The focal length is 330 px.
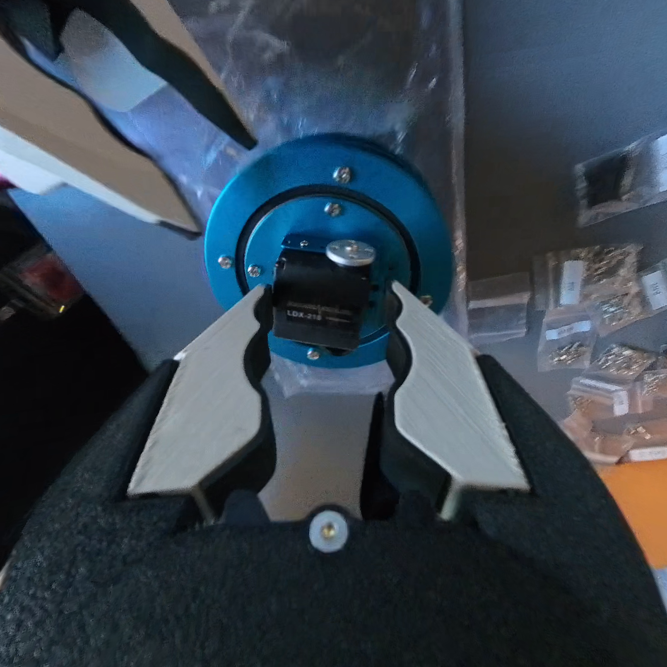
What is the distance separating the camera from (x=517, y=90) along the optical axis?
0.165 meters

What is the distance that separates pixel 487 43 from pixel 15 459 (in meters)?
0.457

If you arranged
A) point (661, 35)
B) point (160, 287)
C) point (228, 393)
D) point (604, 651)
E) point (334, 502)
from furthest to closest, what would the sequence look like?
point (334, 502) → point (160, 287) → point (661, 35) → point (228, 393) → point (604, 651)

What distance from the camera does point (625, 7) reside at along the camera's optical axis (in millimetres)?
142

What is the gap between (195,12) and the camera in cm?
15.9

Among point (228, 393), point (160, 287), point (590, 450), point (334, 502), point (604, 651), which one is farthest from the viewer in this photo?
point (334, 502)

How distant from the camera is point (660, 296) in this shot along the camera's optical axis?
0.741 feet

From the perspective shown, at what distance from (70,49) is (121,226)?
12.5 centimetres

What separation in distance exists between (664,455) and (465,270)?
10.85 inches

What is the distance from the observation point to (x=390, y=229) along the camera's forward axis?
143mm

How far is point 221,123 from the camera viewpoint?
144 millimetres

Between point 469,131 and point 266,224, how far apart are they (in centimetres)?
12.7

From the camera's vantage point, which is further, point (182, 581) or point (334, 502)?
point (334, 502)

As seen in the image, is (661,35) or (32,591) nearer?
(32,591)

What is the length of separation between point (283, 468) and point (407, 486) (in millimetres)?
381

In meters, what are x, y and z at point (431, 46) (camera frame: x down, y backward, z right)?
(-0.142, -0.158, 0.048)

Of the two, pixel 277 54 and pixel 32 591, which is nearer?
pixel 32 591

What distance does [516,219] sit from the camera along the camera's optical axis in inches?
8.11

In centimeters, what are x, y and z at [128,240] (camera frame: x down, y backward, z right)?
(-7.0, -24.8, -15.4)

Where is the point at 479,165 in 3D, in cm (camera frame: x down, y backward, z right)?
(-9.8, -18.9, 8.5)

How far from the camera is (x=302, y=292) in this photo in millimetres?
139

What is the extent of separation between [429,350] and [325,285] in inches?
2.24

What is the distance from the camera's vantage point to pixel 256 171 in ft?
0.449
